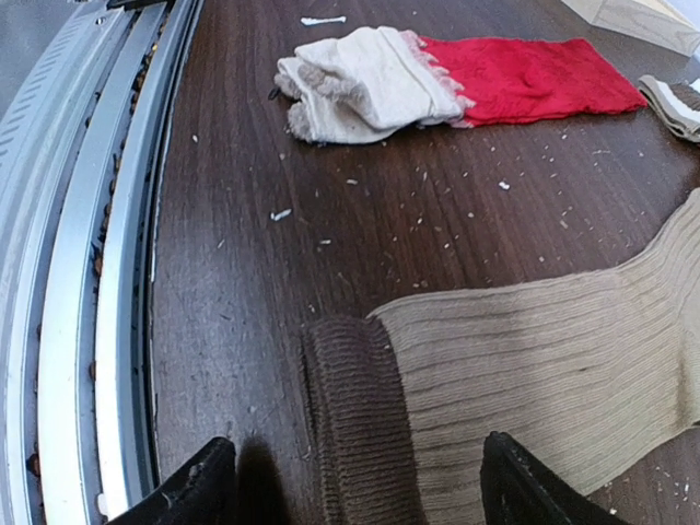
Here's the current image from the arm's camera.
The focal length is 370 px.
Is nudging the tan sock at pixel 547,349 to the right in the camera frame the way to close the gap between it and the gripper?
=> no
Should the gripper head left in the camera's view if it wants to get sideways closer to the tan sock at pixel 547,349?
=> no
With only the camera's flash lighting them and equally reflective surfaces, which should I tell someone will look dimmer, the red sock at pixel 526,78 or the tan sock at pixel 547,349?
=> the red sock
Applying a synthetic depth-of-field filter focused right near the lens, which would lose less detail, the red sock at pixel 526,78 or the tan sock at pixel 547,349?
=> the tan sock
